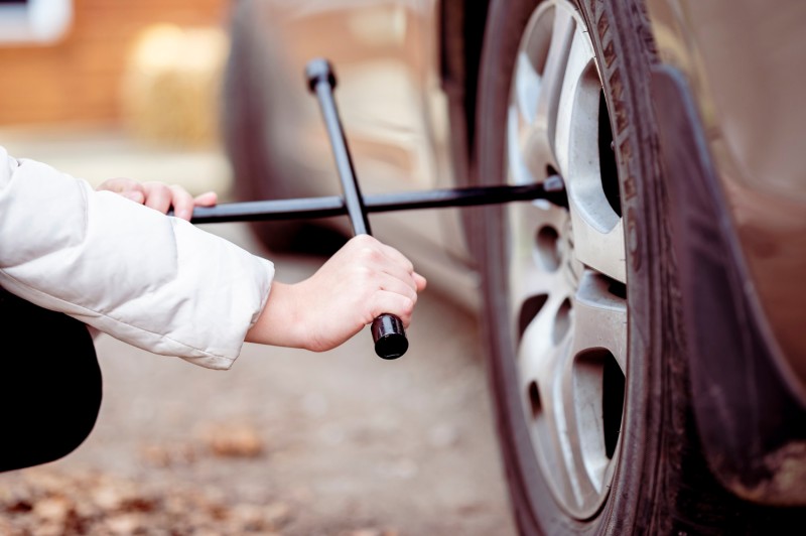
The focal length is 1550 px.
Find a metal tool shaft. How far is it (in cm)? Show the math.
Position in the image: (378, 202)
Edges: (190, 220), (562, 189)
Apparent span = √((562 − 190)² + (220 − 189)²) = 373 px
Real span ≈ 30.5 cm
Depth = focal length × real span / apparent span = 1550 × 30.5 / 373 = 126.7 cm
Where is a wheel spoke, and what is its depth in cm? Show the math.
Position in the image: (550, 398)
Edges: (536, 317), (566, 497)
Apparent span = √((566 − 536)² + (497 − 317)²) = 182 px
Real span ≈ 15.0 cm
Depth = focal length × real span / apparent span = 1550 × 15.0 / 182 = 127.7 cm
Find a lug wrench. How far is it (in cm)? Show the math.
Position in the image: (369, 204)
Edges: (169, 213), (565, 204)
Apparent span = √((565 − 169)² + (213 − 204)²) = 396 px
Real span ≈ 32.5 cm
Depth = focal length × real span / apparent span = 1550 × 32.5 / 396 = 127.2 cm
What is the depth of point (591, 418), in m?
1.207
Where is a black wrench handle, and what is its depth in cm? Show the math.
Position in the image: (354, 199)
Edges: (317, 58), (394, 357)
Apparent span = √((394 − 317)² + (357 − 58)²) = 309 px
Real span ≈ 25.8 cm
Depth = focal length × real span / apparent span = 1550 × 25.8 / 309 = 129.4 cm
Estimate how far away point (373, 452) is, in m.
1.797
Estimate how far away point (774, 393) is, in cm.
92.9
